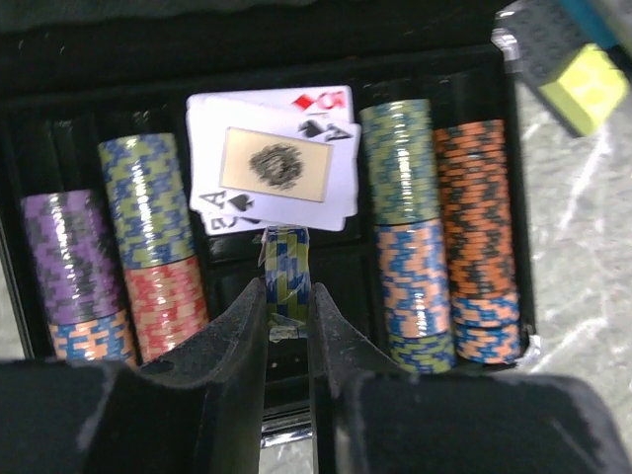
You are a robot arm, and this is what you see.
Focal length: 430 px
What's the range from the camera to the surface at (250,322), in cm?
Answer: approximately 10.2 cm
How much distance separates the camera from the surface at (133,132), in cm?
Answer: approximately 23.5 cm
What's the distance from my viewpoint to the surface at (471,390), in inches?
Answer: approximately 1.3 in
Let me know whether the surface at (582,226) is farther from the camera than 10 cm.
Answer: yes
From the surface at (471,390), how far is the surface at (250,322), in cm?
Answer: approximately 7.4 cm
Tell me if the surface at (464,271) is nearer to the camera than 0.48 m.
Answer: yes
